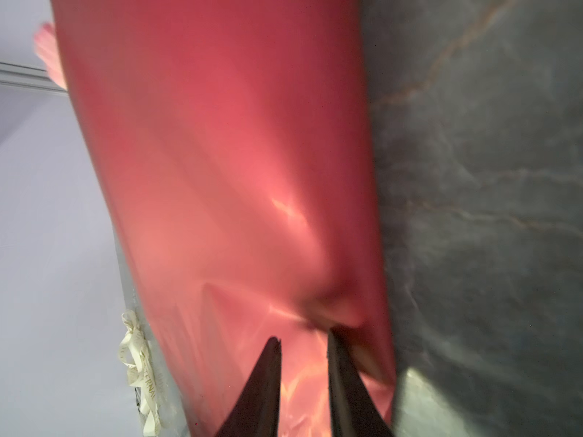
Please give distance of the cream ribbon seen at (141, 370) from the point at (339, 411).
Options: 109 cm | 29 cm | 57 cm
Answer:
57 cm
Distance from the point at (76, 173) to the point at (436, 208)?
Options: 77 cm | 40 cm
Answer:
77 cm
I need the actual distance from the point at (469, 269) to the point at (122, 411), not the on-screen one.
Options: 95 cm | 174 cm
Answer:
95 cm
